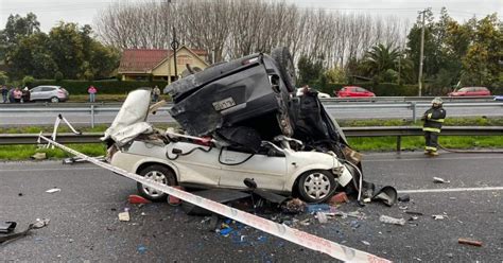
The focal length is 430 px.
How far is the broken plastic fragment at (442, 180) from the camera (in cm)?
664.5
